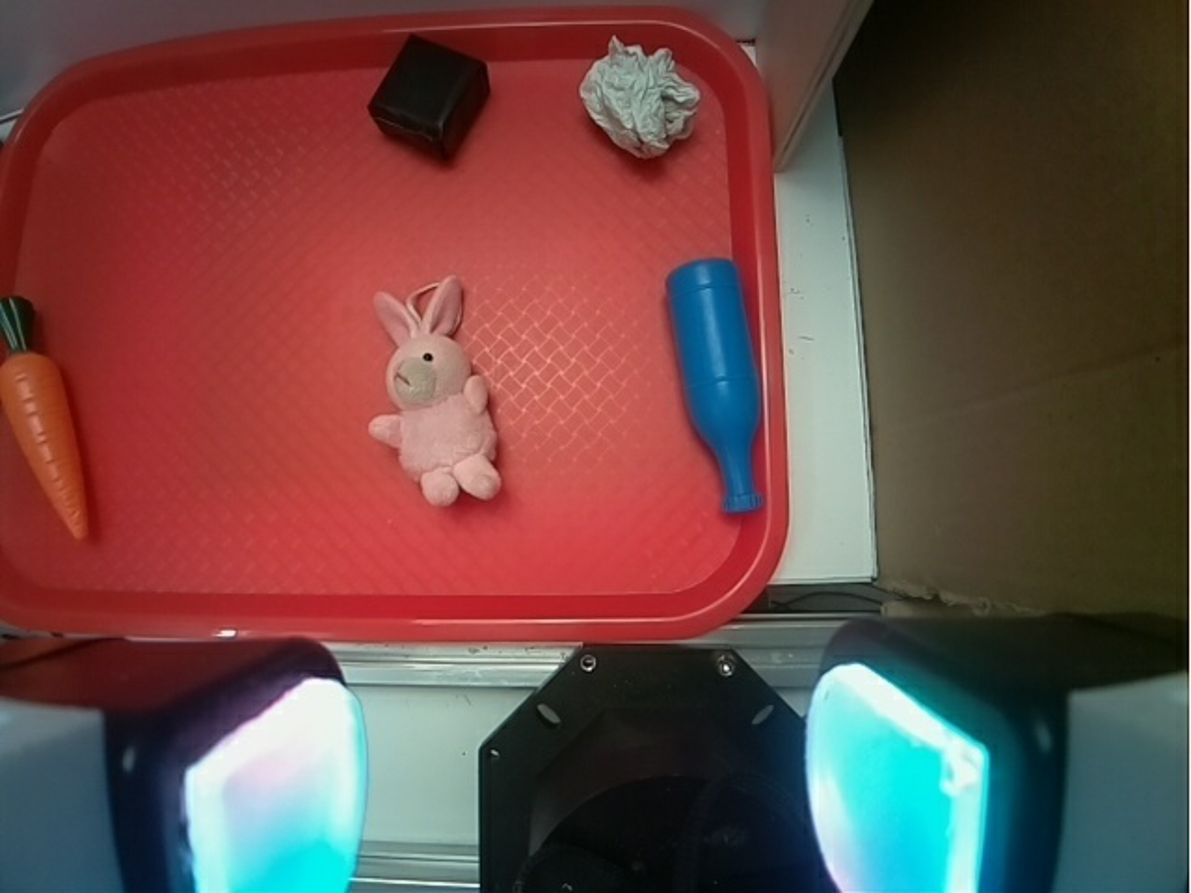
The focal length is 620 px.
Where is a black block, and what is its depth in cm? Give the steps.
Location: (428, 95)
Endpoints: (406, 144), (453, 51)
Apparent size = sqrt((453 - 406)**2 + (144 - 51)**2) = 104 px
Actual size ~ 4.9 cm
Distance from the camera = focal length * actual size / apparent size = 620 * 4.9 / 104 = 29.2 cm
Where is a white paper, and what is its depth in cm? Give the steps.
Location: (639, 95)
Endpoints: (603, 58), (683, 138)
Apparent size = sqrt((683 - 603)**2 + (138 - 58)**2) = 113 px
Actual size ~ 5.1 cm
Distance from the camera = focal length * actual size / apparent size = 620 * 5.1 / 113 = 28.0 cm
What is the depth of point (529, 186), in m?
0.30
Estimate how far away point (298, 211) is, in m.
0.30
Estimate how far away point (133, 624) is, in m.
0.28
